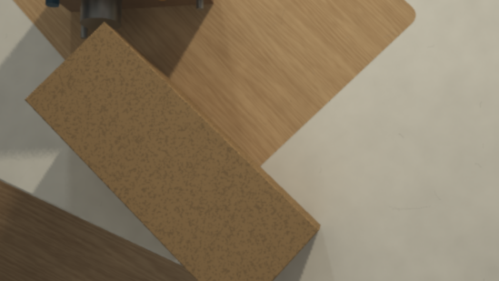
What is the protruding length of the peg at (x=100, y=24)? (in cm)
3.1 centimetres
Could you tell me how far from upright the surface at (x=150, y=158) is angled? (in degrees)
90°
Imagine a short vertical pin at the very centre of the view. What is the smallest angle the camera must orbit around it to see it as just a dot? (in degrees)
11°
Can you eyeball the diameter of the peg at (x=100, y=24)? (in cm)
3.8 centimetres
